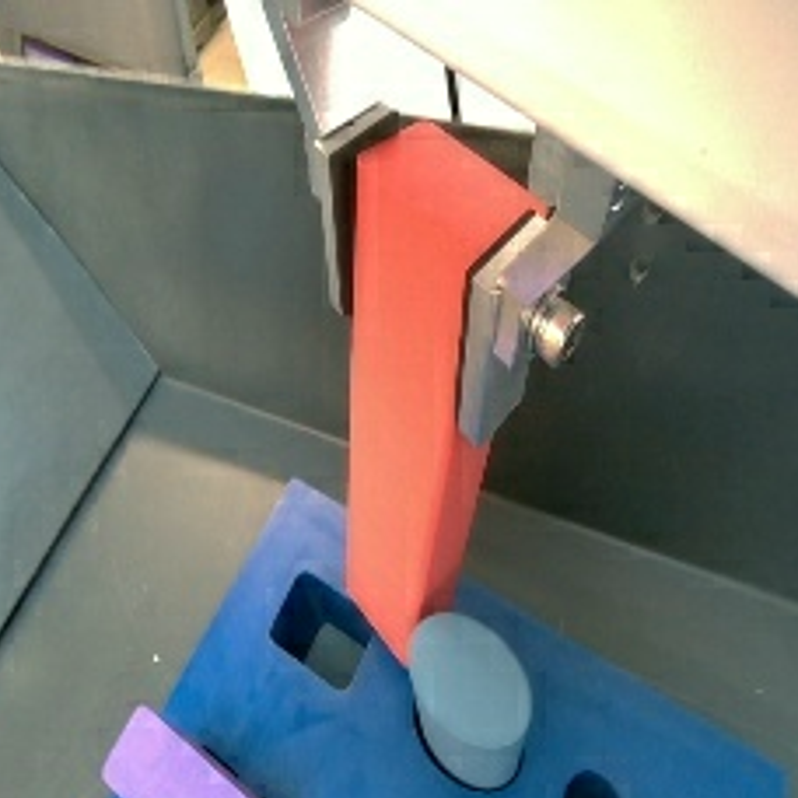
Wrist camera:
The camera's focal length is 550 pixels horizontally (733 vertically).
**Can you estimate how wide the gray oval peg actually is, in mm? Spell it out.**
thirty-six millimetres

